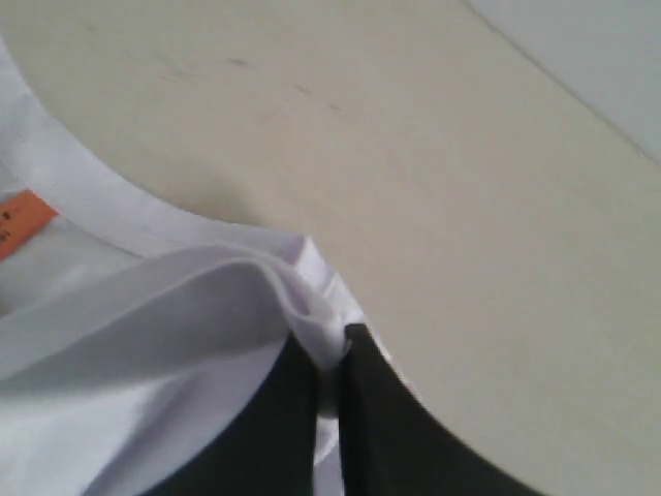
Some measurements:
The depth of the point at (114, 91) exceeds that of the point at (396, 444) by 0.136m.
Along the camera's viewing axis, the point at (489, 457) is 0.220m out.
The point at (180, 106) sits 0.215m from the camera.
The image puts the point at (395, 357) at a depth of 0.218m.
As far as I can tell, the point at (120, 34) is 0.214m from the camera.
The actual distance between the point at (489, 457) and the point at (156, 443) is close to 0.137m.
